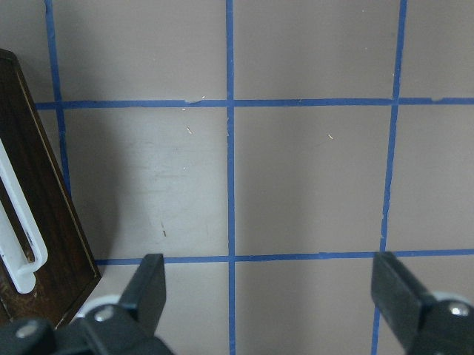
The handle seen at (x=20, y=269): lateral and vertical shift needed to align the TCP (cm)?
left 24.2, down 9.5
